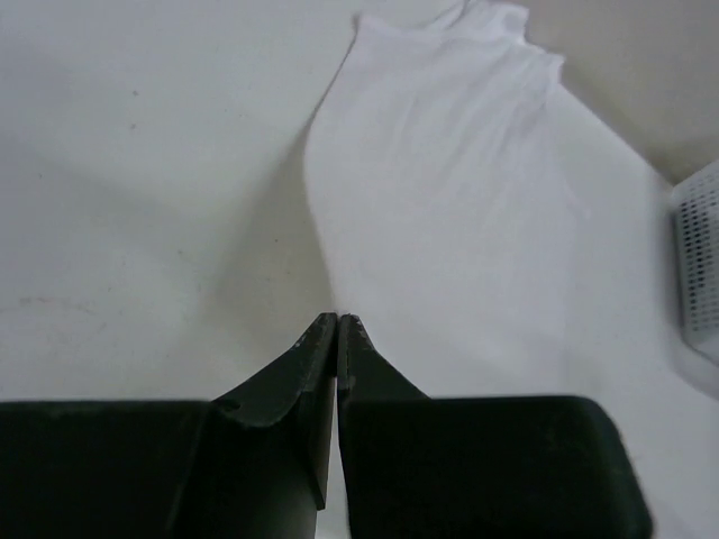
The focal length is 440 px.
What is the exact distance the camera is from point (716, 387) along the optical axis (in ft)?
2.143

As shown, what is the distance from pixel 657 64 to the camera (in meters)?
0.575

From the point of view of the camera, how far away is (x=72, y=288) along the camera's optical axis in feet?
0.794

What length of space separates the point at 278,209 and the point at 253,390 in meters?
0.252

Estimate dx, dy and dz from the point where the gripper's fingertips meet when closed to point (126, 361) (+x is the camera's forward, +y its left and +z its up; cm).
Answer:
(9.9, 12.4, -3.2)

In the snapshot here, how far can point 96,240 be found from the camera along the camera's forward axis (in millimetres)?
254

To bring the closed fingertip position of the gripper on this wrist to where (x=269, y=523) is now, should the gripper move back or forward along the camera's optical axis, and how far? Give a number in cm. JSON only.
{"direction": "back", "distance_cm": 9.4}

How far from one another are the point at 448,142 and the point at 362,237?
6.37 inches

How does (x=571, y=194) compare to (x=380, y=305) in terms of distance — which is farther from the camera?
(x=571, y=194)

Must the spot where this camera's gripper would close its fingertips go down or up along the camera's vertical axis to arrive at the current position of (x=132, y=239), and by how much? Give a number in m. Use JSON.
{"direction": "up", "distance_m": 0.038}

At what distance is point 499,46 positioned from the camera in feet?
1.760

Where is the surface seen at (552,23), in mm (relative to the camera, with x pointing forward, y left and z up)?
(557, -258, 325)

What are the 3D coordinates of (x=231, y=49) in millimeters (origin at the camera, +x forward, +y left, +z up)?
(330, 91, 172)

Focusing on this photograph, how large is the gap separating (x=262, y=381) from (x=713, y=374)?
2.675ft

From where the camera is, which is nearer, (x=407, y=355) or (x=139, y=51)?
(x=139, y=51)

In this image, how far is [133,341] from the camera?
253 millimetres

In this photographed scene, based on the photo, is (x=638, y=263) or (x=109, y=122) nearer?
(x=109, y=122)

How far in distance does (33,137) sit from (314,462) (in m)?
0.271

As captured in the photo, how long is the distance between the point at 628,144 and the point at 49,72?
2.456ft

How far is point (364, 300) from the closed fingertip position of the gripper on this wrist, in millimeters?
196

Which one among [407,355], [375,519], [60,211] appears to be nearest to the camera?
[375,519]

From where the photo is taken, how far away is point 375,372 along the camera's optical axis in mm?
92

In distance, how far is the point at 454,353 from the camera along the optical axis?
383mm

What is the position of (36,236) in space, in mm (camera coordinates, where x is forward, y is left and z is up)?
(239, 173, 22)

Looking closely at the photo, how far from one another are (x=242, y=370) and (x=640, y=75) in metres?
0.657

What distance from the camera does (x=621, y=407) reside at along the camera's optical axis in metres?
0.507

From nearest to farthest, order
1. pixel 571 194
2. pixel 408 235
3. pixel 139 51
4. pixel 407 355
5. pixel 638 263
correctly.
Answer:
pixel 139 51
pixel 407 355
pixel 408 235
pixel 571 194
pixel 638 263
